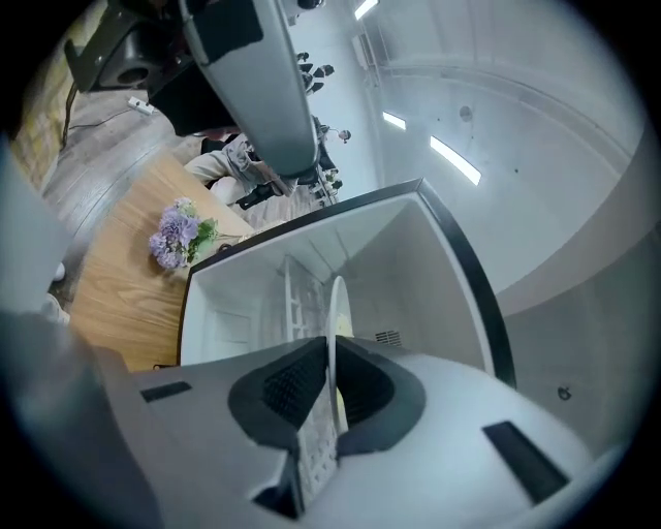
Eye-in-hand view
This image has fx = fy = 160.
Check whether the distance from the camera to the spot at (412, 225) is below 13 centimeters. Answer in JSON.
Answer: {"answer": false}
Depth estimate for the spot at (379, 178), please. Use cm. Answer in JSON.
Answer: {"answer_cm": 520.8}
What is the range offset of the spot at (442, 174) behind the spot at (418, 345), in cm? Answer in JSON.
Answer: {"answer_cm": 255.3}
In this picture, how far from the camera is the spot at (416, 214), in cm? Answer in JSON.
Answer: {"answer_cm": 16.6}
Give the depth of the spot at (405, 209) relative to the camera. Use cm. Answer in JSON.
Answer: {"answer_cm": 17.6}
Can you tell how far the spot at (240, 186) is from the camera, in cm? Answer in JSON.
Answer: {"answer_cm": 80.1}
